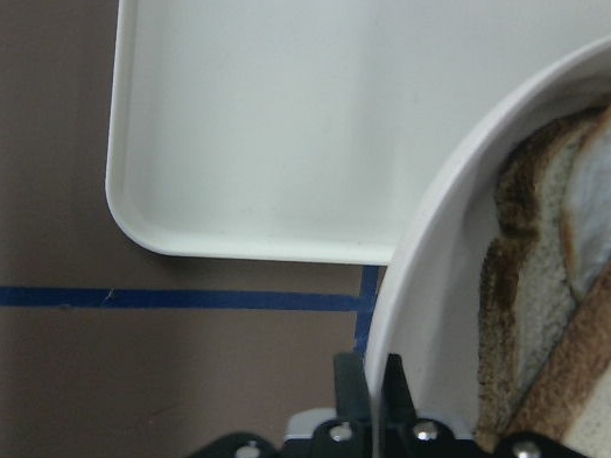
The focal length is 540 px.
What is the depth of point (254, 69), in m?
0.277
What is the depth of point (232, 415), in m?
0.298
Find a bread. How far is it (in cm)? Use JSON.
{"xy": [524, 262], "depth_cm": 16.0}
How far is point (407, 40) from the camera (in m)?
0.297
